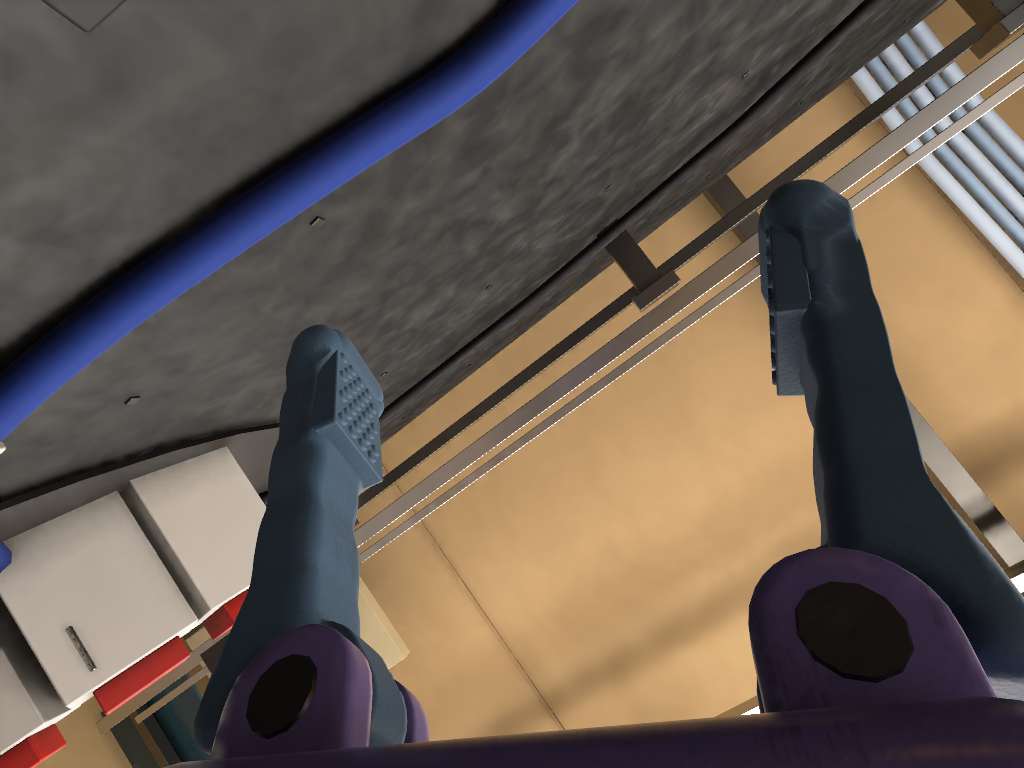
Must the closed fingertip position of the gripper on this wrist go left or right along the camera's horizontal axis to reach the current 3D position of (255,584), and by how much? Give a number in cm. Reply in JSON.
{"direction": "left", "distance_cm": 4.9}

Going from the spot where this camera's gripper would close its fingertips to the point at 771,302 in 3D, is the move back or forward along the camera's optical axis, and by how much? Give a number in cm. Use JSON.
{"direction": "back", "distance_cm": 4.3}

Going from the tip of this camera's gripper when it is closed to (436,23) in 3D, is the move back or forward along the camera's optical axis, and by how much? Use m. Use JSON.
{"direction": "forward", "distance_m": 0.183}

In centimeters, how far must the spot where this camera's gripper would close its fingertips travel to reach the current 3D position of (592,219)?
82.9

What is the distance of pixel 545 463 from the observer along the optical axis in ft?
7.124

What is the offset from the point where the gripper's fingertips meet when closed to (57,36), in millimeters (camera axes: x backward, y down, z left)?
(-70, -115, 184)

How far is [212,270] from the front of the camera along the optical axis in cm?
34.1

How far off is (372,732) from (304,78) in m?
0.325

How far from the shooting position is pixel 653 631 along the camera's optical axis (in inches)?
83.08

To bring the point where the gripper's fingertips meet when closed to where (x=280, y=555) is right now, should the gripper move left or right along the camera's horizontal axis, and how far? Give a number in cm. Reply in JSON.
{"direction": "left", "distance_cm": 4.6}

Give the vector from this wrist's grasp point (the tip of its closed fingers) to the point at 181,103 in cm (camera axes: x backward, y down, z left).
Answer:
(-12.5, -11.8, 17.1)

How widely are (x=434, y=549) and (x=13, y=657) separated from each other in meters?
1.872

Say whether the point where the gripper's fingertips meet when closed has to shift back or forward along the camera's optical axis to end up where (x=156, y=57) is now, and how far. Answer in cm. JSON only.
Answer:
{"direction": "forward", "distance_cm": 9.9}

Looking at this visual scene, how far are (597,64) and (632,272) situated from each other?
22.09 inches

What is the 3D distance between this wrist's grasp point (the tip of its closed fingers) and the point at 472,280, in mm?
668

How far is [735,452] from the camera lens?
198.9cm

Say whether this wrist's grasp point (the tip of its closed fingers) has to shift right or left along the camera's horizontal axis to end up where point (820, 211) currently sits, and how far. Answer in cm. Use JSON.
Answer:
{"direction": "right", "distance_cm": 5.1}

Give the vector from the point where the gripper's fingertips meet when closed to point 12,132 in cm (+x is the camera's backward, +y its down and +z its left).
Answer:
(-8.9, -8.7, 22.0)

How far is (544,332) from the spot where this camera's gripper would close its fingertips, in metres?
2.014

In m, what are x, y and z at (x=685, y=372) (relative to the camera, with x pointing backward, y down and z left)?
(-2.014, -0.044, -0.662)
